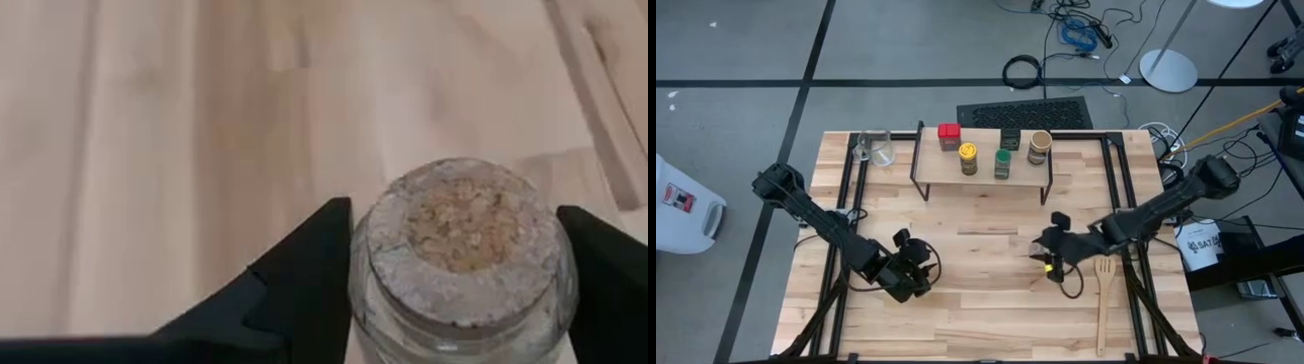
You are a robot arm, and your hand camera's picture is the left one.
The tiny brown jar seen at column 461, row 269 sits 3 cm from the gripper's fingertips.
